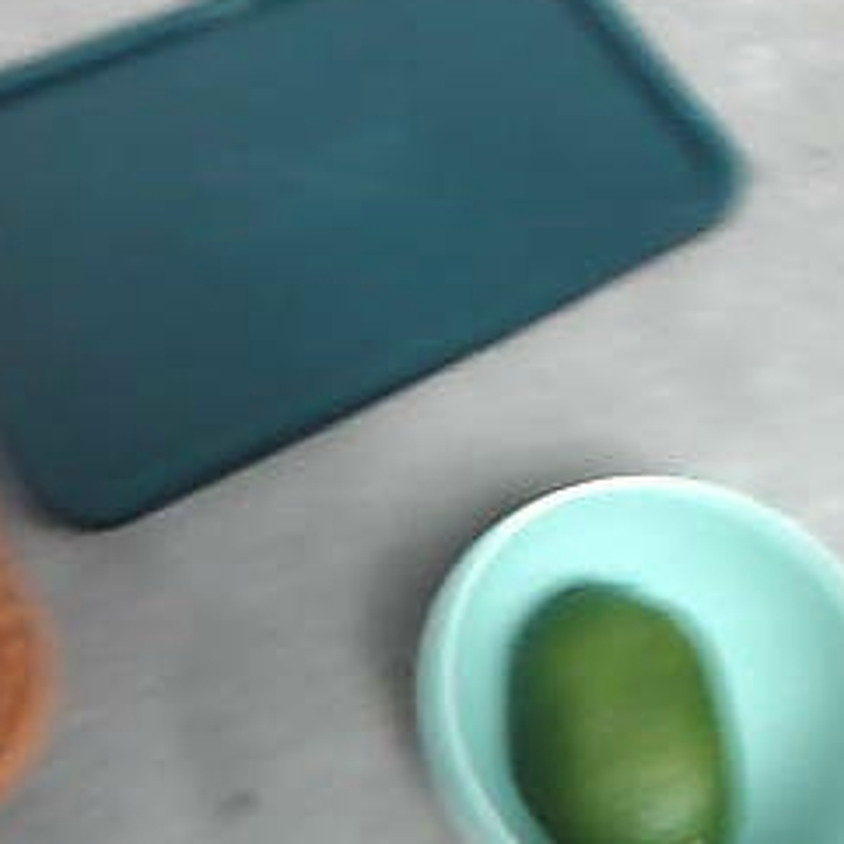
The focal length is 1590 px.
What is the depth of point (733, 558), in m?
0.435
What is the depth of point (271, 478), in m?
0.472
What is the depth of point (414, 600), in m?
0.458
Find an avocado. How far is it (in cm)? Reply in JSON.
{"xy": [614, 719], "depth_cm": 40.0}
